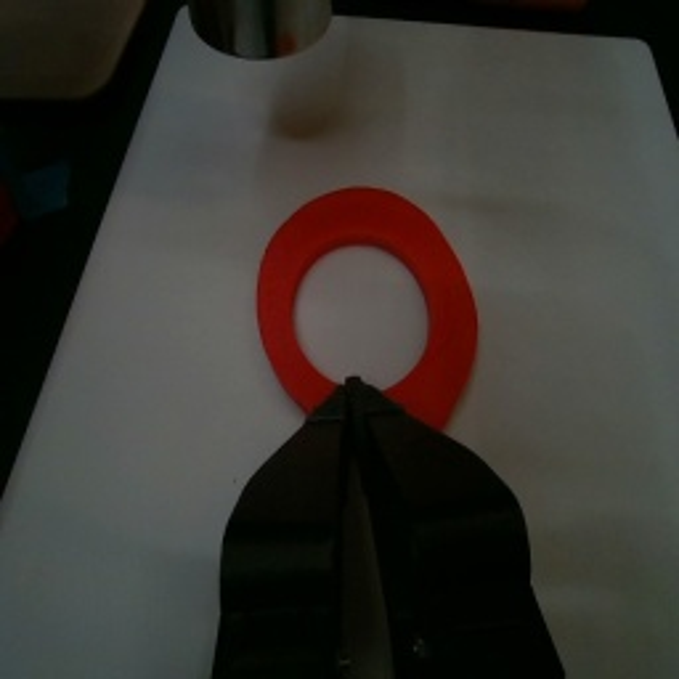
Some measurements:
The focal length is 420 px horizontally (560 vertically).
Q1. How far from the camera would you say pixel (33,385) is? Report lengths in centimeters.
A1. 14.6 cm.

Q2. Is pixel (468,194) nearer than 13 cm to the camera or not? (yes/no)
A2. No.

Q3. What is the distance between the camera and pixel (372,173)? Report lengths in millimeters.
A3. 183 mm.

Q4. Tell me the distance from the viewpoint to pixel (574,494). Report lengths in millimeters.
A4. 134 mm.

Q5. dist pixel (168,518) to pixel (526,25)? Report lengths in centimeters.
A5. 25.4 cm.

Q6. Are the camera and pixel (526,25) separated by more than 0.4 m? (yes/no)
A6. No.

